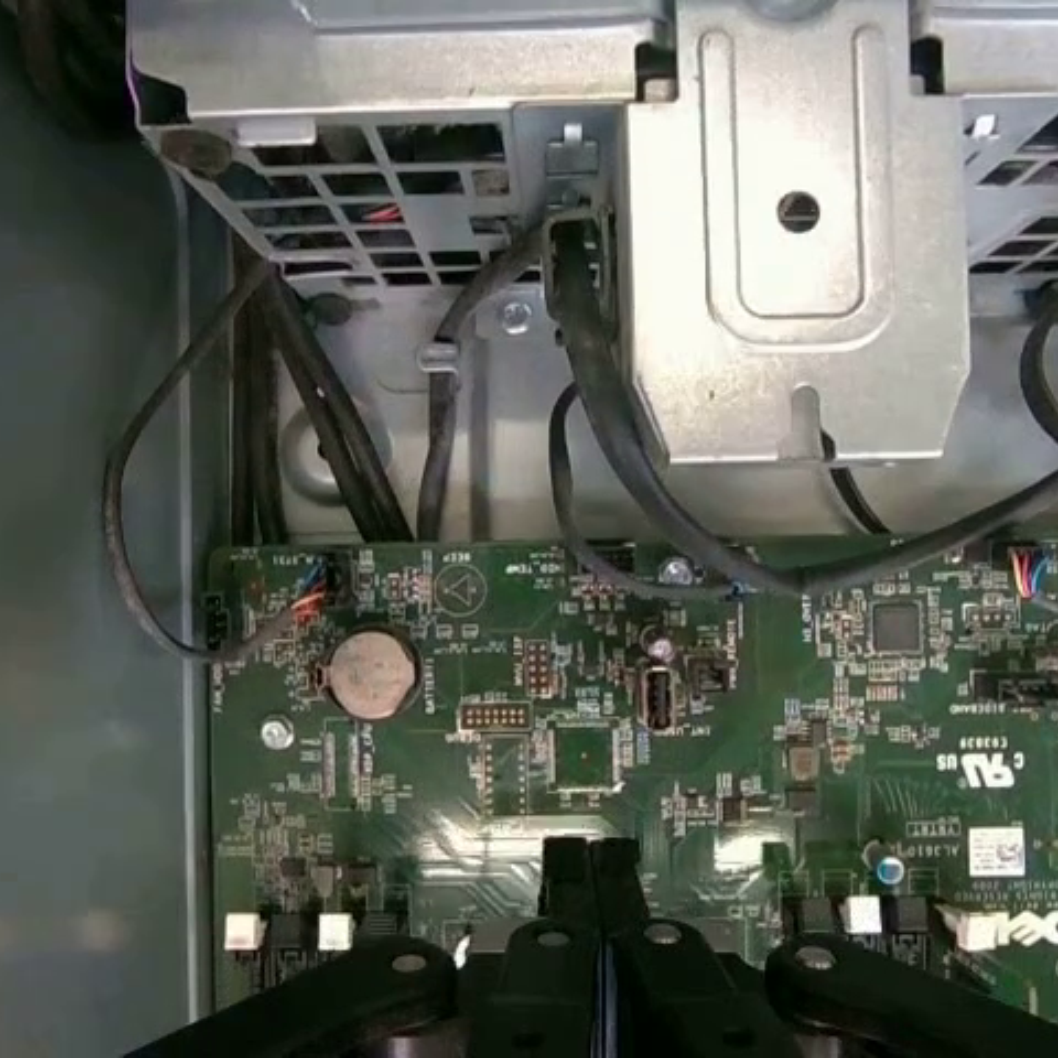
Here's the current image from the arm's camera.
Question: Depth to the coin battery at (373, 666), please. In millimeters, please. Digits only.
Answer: 200

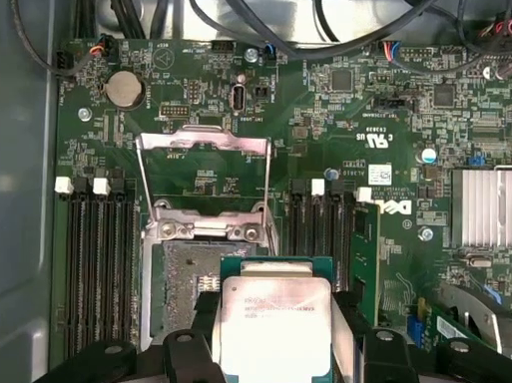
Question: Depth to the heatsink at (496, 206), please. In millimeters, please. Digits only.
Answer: 212

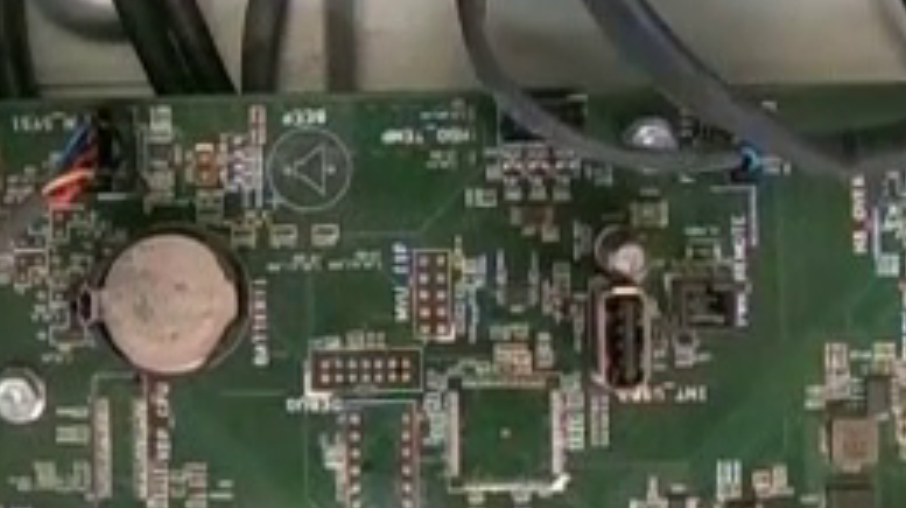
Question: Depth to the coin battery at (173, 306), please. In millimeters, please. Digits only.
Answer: 200

